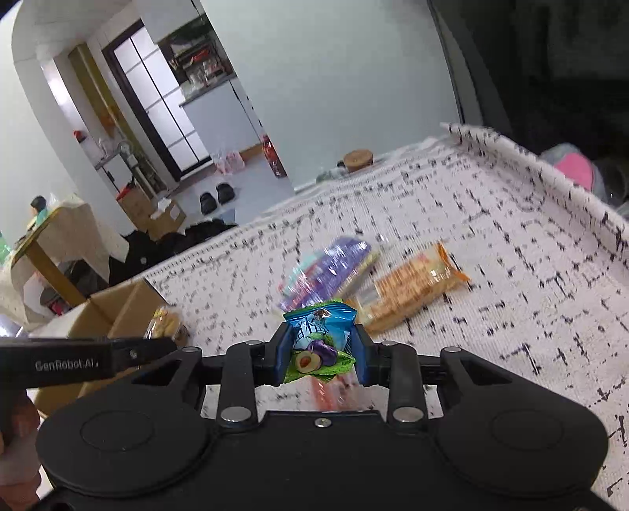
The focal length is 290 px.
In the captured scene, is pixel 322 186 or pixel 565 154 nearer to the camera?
pixel 565 154

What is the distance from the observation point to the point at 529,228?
226 mm

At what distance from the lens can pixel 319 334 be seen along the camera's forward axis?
0.423ft

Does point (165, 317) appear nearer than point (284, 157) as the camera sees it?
Yes

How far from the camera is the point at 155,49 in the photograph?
2023 millimetres

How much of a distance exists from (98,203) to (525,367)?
1994 millimetres

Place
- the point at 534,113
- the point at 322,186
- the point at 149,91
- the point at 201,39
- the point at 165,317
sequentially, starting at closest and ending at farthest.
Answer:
the point at 165,317, the point at 534,113, the point at 322,186, the point at 201,39, the point at 149,91

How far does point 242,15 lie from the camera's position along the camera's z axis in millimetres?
889

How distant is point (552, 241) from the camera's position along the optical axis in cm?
20.3

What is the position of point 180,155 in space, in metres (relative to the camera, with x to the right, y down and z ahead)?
(-1.574, -1.151, 2.825)

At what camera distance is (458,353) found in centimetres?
8.6

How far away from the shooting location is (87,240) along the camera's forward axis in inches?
39.11

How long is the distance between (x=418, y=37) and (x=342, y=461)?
4.718 feet

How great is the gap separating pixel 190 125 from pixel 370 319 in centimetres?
315.0

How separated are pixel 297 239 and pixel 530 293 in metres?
0.280

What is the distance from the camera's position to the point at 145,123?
2495 millimetres

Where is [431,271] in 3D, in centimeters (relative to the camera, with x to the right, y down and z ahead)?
(8.4, 1.0, 21.8)

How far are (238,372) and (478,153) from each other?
0.390m

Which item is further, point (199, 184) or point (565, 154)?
point (199, 184)

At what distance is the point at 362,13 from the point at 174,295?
4.146ft

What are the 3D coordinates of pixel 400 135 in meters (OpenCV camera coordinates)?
(0.371, -0.596, 1.287)

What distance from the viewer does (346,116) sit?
122.5cm

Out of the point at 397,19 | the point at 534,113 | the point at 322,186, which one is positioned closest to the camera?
the point at 534,113
